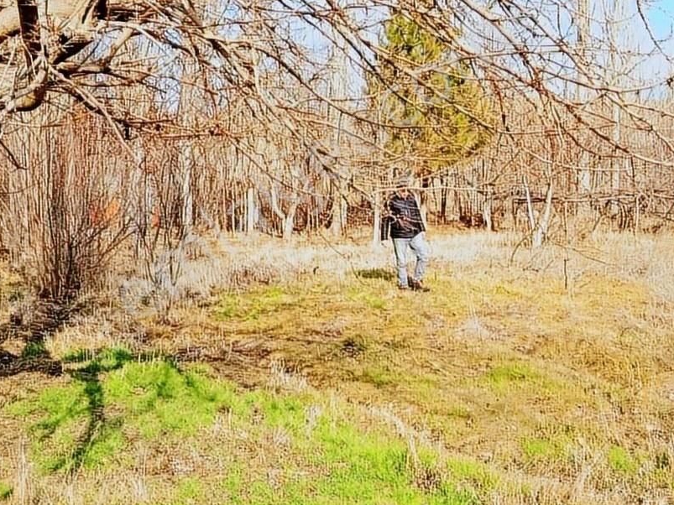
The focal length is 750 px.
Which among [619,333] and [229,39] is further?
[619,333]

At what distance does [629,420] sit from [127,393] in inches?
157

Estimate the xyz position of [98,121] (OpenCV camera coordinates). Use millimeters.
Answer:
(-1871, -1035, 5775)

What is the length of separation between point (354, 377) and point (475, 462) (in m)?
2.51

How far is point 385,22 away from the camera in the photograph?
3830 millimetres

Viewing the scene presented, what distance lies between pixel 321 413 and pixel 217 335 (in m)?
3.53

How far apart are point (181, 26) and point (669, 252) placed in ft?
37.0

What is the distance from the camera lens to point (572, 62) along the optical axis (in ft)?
11.2

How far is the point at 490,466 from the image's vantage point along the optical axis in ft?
15.8

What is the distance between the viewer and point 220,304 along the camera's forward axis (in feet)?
36.0

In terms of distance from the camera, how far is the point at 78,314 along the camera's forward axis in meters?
9.64

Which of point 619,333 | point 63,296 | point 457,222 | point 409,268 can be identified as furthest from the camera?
point 457,222

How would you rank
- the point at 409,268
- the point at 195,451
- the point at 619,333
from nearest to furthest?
the point at 195,451, the point at 619,333, the point at 409,268

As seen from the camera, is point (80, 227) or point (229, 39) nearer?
point (229, 39)

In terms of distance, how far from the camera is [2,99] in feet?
11.5

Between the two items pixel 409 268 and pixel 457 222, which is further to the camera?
pixel 457 222

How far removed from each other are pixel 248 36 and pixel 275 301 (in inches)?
298

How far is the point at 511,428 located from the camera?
230 inches

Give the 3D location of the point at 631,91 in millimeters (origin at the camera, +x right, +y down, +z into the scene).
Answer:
(1280, -702, 3222)

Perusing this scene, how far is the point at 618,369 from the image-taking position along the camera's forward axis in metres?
7.35

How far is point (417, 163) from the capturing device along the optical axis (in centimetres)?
357

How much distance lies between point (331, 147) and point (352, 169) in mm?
204

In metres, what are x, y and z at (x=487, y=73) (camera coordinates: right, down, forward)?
(0.72, -0.87, 3.55)
